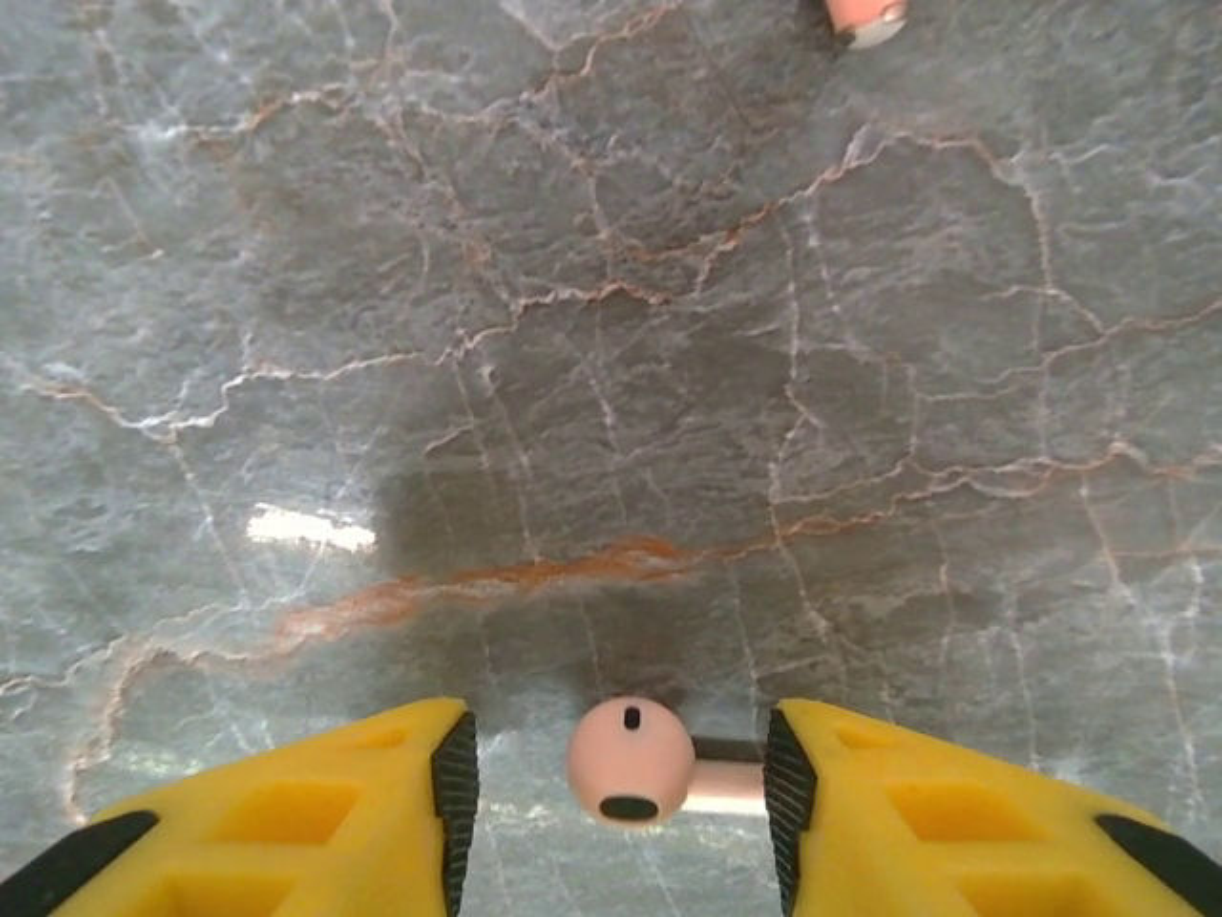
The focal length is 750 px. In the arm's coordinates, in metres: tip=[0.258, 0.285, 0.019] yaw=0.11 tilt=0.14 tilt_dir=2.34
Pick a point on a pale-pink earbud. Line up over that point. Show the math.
Pale-pink earbud: at (631, 757)
Where the gripper would land: (621, 733)
Gap right in the picture: about 0.002 m
Gap up in the picture: about 0.001 m
Picture right, in the arm's axes = (cos(yaw), sin(yaw)) = (cos(0.11), sin(0.11)) = (0.994, 0.110)
Picture up, in the arm's axes = (-sin(yaw), cos(yaw)) = (-0.110, 0.994)
Move = gap right * picture right + gap up * picture up = 0.002 * (0.994, 0.110) + 0.001 * (-0.110, 0.994) = (0.002, 0.001) m
Target = tip + move = (0.258, 0.285) + (0.002, 0.001) = (0.260, 0.286) m
Length of the move = sqrt(0.002^2 + 0.001^2) = 0.002 m
Lined up to begin with (within 0.02 m)? 0.002 < 0.02, so yes
